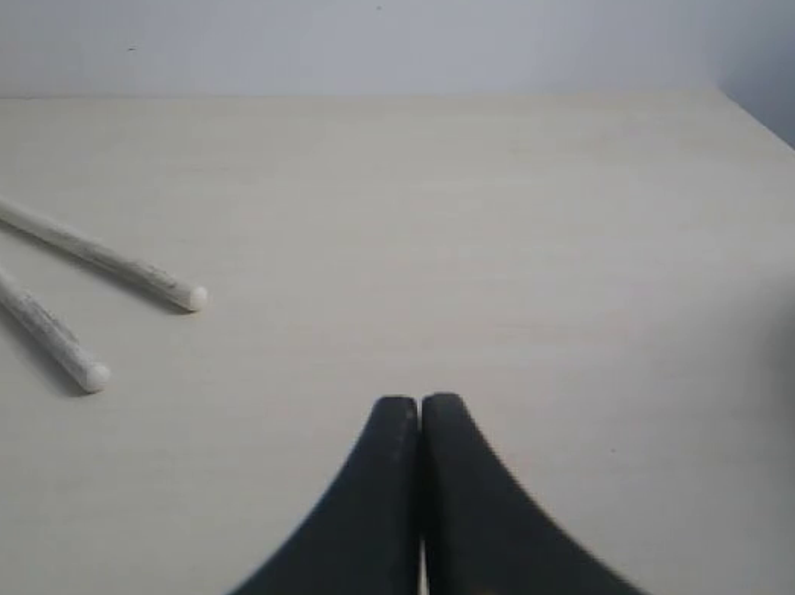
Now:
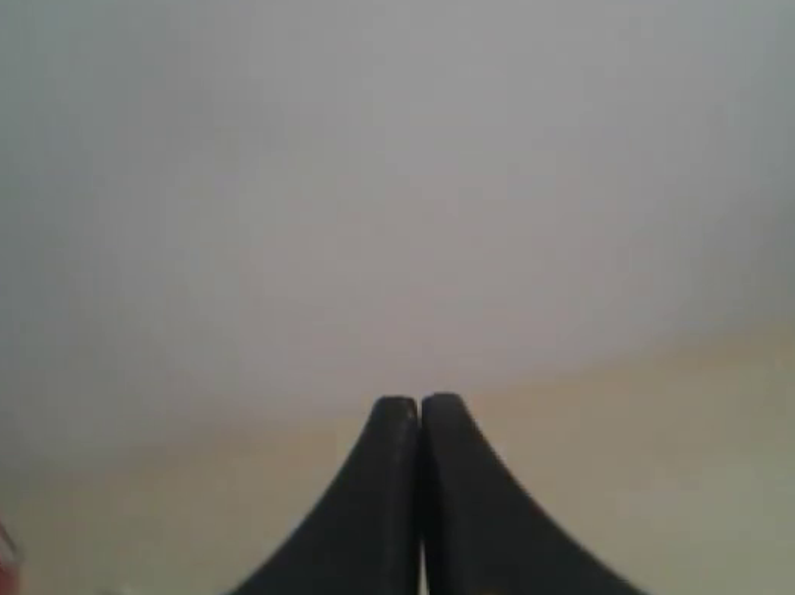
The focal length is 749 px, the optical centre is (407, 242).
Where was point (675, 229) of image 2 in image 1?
out of view
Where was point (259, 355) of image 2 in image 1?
out of view
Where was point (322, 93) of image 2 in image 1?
out of view
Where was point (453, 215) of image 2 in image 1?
out of view
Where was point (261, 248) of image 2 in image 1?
out of view
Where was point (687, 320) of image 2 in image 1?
out of view
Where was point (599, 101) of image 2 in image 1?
out of view
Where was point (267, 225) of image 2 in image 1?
out of view
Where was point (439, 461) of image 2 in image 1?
on the gripper
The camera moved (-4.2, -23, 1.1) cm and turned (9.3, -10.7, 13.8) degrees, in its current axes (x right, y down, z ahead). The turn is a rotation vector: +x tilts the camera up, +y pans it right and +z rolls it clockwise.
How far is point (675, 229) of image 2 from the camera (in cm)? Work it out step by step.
In image 1: out of view, so can't triangulate
Depth by eye ≈ 59.5 cm
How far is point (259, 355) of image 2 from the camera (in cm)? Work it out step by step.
In image 1: out of view, so can't triangulate
Depth by eye ≈ 61.8 cm
